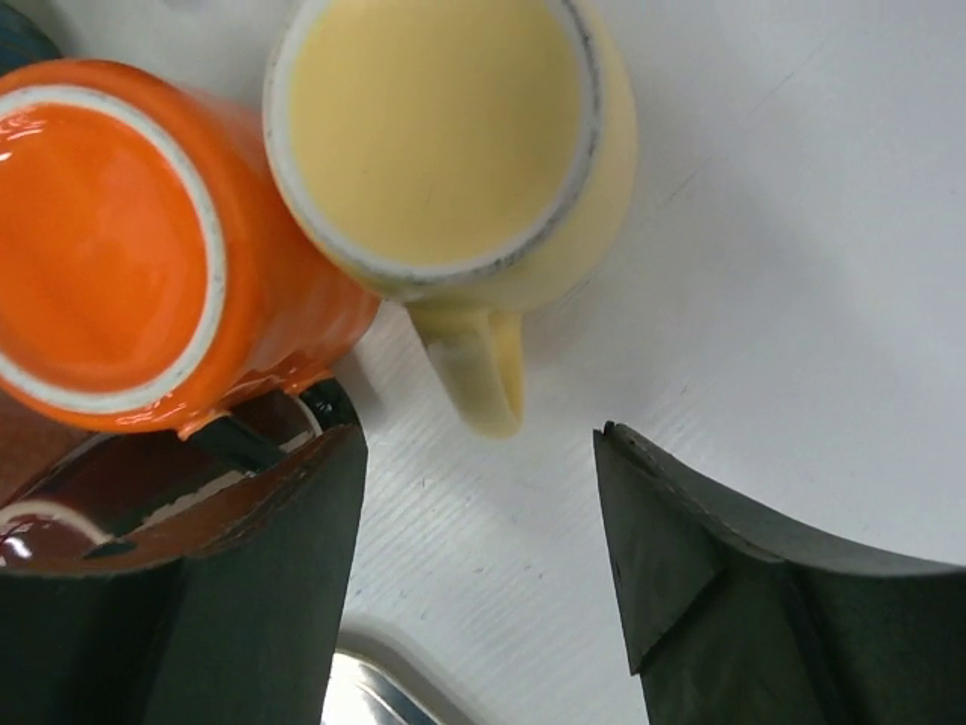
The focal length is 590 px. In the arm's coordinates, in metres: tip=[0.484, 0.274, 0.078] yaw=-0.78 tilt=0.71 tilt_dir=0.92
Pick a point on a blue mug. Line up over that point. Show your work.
Blue mug: at (24, 46)
Going straight down, the gripper lands at: (500, 391)
Error right in the picture ≈ -0.146 m
Error up in the picture ≈ 0.112 m
Picture right, in the arm's axes = (cos(yaw), sin(yaw)) = (cos(-0.78), sin(-0.78)) = (0.711, -0.703)
Picture up, in the arm's axes = (-sin(yaw), cos(yaw)) = (0.703, 0.711)
Move = error right × picture right + error up × picture up = -0.146 × (0.711, -0.703) + 0.112 × (0.703, 0.711) = (-0.025, 0.182) m
New position = tip + move = (0.484, 0.274) + (-0.025, 0.182) = (0.459, 0.456) m
Distance to move = √((-0.025)² + 0.182²) = 0.184 m
Already lined up (within 0.02 m)? 0.184 ≥ 0.02, so no
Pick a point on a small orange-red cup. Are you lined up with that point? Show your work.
Small orange-red cup: at (169, 295)
Going straight down, the gripper lands at: (500, 391)
Error right in the picture ≈ -0.063 m
Error up in the picture ≈ 0.038 m
Picture right, in the arm's axes = (cos(yaw), sin(yaw)) = (cos(-0.78), sin(-0.78)) = (0.711, -0.703)
Picture up, in the arm's axes = (-sin(yaw), cos(yaw)) = (0.703, 0.711)
Move = error right × picture right + error up × picture up = -0.063 × (0.711, -0.703) + 0.038 × (0.703, 0.711) = (-0.018, 0.071) m
New position = tip + move = (0.484, 0.274) + (-0.018, 0.071) = (0.466, 0.345) m
Distance to move = √((-0.018)² + 0.071²) = 0.073 m
Lined up (within 0.02 m)? 0.073 ≥ 0.02, so no
